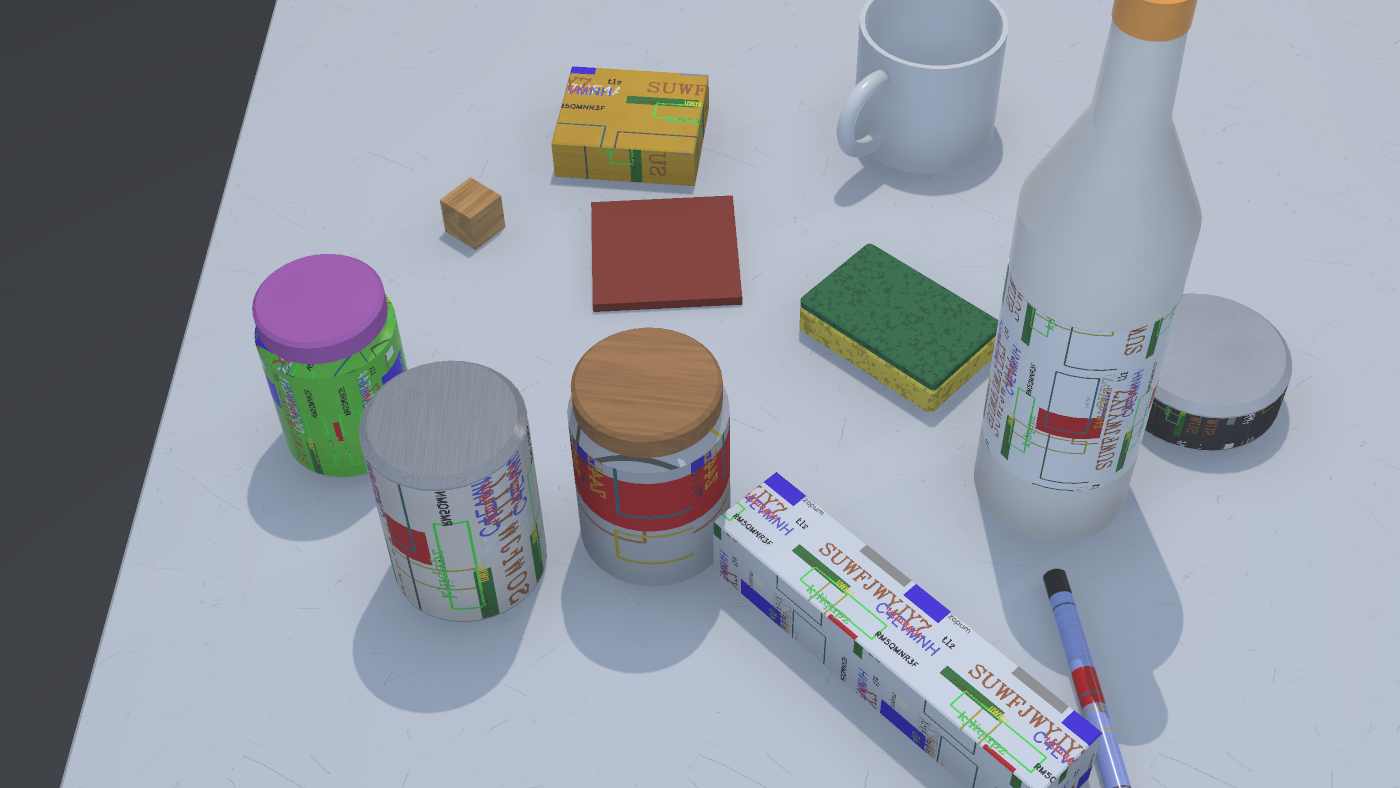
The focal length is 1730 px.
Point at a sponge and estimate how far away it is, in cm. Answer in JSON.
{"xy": [899, 327], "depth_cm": 90.4}
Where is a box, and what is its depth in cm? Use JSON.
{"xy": [631, 126], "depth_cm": 101.0}
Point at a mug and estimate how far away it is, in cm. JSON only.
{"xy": [920, 98], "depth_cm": 97.7}
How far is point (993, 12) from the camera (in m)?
1.000
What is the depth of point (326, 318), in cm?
81.0
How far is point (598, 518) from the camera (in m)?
0.797
